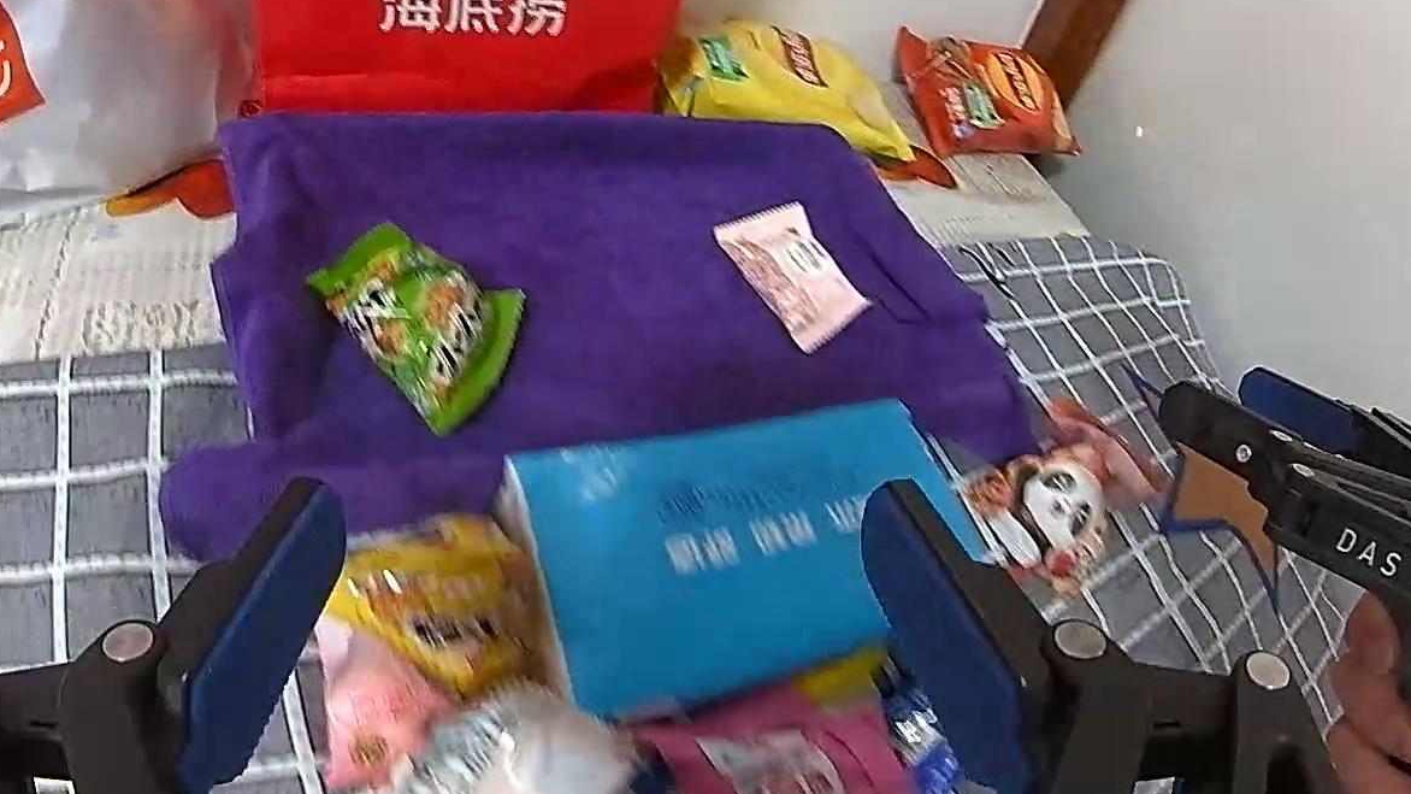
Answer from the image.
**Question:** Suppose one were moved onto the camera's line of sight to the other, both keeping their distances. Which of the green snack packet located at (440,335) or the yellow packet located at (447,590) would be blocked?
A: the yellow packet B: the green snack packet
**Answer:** B

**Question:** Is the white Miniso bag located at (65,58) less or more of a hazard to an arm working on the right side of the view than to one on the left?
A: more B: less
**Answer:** B

